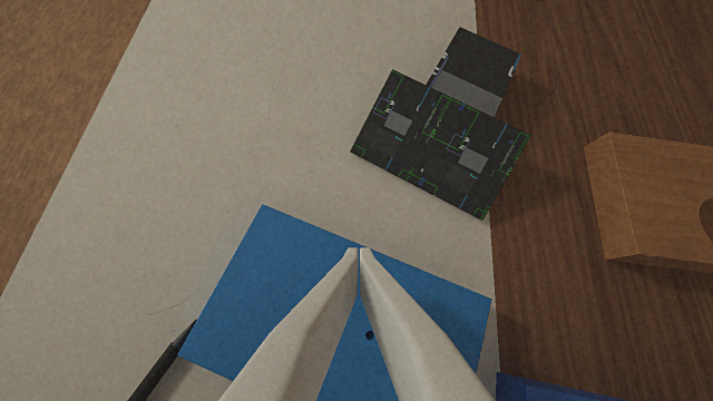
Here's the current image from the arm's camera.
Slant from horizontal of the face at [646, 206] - 0°
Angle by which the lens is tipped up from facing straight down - 20°
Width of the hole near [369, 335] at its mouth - 5 millimetres
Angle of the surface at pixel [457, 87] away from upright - 90°
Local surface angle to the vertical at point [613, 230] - 0°
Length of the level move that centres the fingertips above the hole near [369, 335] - 39 millimetres
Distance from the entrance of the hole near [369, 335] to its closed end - 8 millimetres
